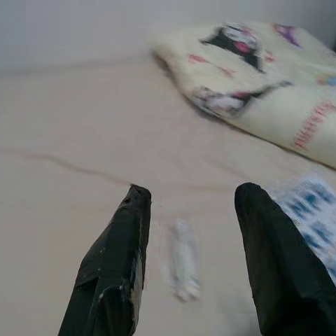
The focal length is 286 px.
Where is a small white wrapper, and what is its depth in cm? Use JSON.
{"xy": [182, 261], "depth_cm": 47.1}
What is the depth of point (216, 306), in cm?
44.1
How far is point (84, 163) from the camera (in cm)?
64.0
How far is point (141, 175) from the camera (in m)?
0.623
